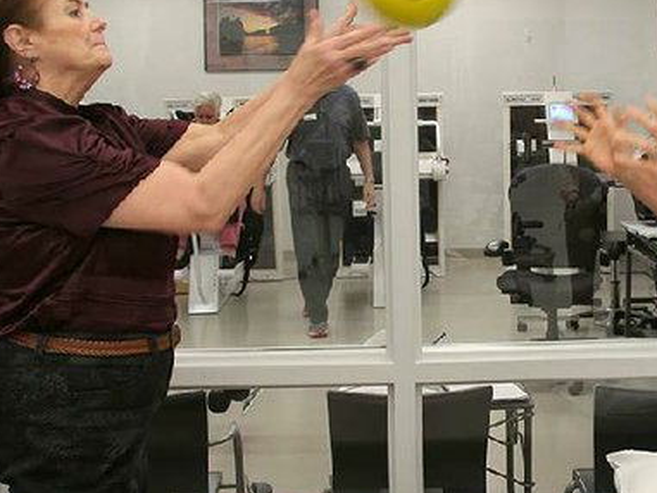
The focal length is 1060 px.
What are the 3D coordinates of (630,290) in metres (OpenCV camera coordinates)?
(0.94, 0.14, 3.24)

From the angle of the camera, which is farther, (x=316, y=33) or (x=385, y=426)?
(x=385, y=426)

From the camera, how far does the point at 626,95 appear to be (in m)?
3.04

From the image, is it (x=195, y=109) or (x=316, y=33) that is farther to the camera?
(x=195, y=109)

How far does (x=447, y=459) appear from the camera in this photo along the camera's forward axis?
2.98 meters

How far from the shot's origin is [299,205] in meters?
3.20

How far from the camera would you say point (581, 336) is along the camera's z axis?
3.05 m

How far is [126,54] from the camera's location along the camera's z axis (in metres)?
3.14

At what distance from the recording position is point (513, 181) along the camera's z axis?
10.4 ft

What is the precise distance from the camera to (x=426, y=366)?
2.91 meters

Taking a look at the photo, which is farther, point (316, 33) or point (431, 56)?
point (431, 56)

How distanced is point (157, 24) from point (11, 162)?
1.25 m

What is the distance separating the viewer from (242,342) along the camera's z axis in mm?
3089

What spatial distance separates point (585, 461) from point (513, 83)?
1236 millimetres

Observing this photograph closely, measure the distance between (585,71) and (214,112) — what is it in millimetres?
1070

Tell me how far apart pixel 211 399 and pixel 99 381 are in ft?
3.53

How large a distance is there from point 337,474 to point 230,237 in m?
0.77

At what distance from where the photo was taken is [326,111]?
10.2 feet

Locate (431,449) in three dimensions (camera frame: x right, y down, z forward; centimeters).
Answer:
(29, 57, 298)

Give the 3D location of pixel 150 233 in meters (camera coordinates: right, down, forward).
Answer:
(-0.33, -0.02, 2.06)

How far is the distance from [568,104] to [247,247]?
102 centimetres
